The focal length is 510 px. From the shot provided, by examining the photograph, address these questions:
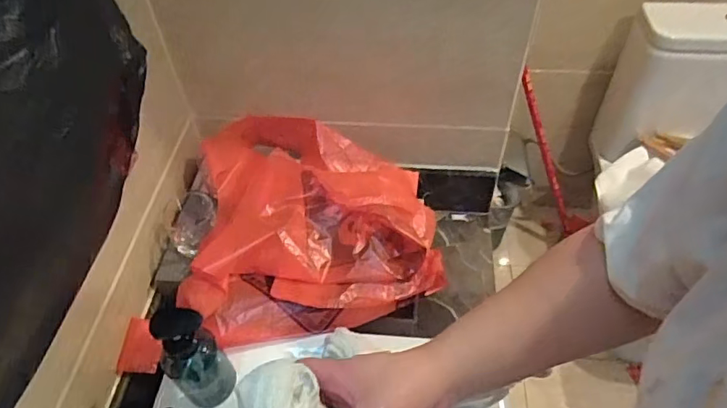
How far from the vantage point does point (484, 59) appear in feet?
2.455

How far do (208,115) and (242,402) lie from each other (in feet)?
1.944

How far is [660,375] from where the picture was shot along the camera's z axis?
0.905 feet

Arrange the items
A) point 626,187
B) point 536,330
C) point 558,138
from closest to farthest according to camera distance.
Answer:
point 536,330, point 626,187, point 558,138

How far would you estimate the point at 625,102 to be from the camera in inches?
53.29

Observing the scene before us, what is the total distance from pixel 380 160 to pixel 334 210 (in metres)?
0.189

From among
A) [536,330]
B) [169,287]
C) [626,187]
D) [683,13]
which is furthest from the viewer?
[626,187]

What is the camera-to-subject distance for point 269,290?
0.710m

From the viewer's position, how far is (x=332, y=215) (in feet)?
2.361

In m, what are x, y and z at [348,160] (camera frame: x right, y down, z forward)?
(-0.025, -0.072, 0.853)

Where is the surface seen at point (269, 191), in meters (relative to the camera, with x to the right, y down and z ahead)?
(-0.142, -0.019, 0.767)

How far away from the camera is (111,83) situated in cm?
50.9

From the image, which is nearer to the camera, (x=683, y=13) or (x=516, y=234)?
(x=683, y=13)

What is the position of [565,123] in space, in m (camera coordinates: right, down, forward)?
(0.602, -0.241, 1.530)

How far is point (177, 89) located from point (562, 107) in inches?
43.31

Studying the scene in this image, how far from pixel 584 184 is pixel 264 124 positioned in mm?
1227

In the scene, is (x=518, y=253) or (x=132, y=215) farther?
(x=518, y=253)

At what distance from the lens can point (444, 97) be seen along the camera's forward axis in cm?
80.5

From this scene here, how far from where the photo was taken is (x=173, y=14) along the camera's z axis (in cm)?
68.8

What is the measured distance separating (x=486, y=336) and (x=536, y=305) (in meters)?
0.048

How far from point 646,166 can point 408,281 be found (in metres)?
0.844

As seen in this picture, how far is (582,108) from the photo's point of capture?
1.490 metres

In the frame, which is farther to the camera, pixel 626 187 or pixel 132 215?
pixel 626 187
